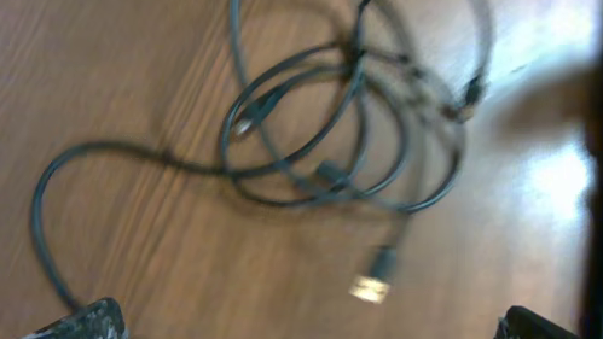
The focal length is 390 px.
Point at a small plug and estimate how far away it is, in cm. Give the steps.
Location: (371, 286)
Endpoints: (364, 300), (392, 248)
Apparent span = sqrt((392 - 364)**2 + (300 - 248)**2) = 59 px
True span ~ 4.5 cm
Distance from the camera = focal length * true span / apparent span = 390 * 4.5 / 59 = 29.7 cm
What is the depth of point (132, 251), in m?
0.30
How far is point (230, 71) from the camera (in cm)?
33.3
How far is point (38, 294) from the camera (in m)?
0.29
